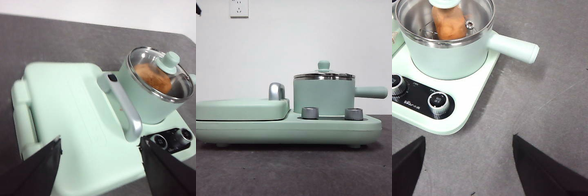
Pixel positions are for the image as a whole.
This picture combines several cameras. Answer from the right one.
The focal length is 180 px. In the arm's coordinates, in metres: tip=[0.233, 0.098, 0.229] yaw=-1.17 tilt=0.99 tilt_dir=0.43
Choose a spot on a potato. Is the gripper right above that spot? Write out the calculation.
Potato: at (449, 24)
Spot straight below the gripper: (473, 192)
Offset right in the picture: about -0.035 m
Offset up in the picture: about 0.221 m
Picture right, in the arm's axes = (cos(yaw), sin(yaw)) = (cos(-1.17), sin(-1.17)) = (0.390, -0.921)
Picture up, in the arm's axes = (-sin(yaw), cos(yaw)) = (0.921, 0.390)
Move = offset right * picture right + offset up * picture up = -0.035 * (0.390, -0.921) + 0.221 * (0.921, 0.390) = (0.190, 0.118) m
Goal = tip + move = (0.233, 0.098) + (0.190, 0.118) = (0.423, 0.216) m
Length of the move = sqrt(0.190^2 + 0.118^2) = 0.224 m
Lined up (within 0.02 m)? 0.224 >= 0.02, so no
